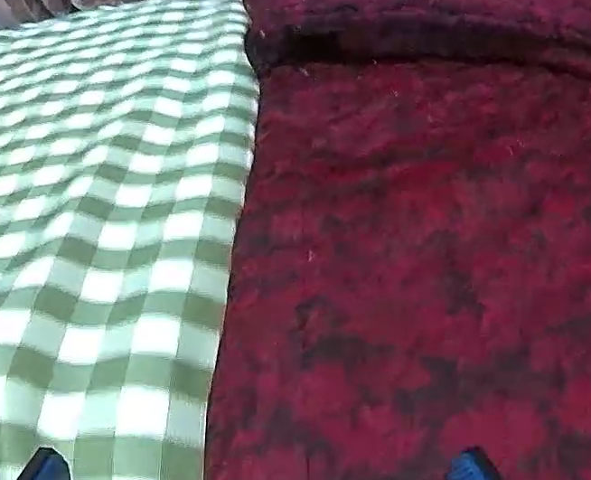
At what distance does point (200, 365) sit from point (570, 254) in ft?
0.434

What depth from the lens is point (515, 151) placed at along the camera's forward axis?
23.2cm

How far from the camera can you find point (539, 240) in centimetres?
18.5

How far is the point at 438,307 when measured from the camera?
164 mm

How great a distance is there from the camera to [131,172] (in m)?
0.263

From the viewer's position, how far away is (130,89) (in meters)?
0.338

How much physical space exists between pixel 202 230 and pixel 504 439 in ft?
0.465

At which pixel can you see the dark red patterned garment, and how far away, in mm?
(574, 295), 164 mm

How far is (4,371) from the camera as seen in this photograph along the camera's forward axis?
16.4 cm

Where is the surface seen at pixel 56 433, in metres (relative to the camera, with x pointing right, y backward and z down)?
(-0.074, -0.153, 0.059)

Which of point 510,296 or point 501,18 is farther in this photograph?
point 501,18

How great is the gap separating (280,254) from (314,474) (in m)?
0.079

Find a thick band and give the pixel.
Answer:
(483, 23)

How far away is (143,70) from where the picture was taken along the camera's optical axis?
0.358 m

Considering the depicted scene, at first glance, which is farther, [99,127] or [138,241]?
[99,127]

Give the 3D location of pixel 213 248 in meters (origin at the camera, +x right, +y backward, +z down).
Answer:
(-0.031, -0.214, 0.003)

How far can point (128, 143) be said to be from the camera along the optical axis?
0.282 m

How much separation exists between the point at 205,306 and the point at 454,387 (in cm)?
9.1

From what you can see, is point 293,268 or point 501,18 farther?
point 501,18
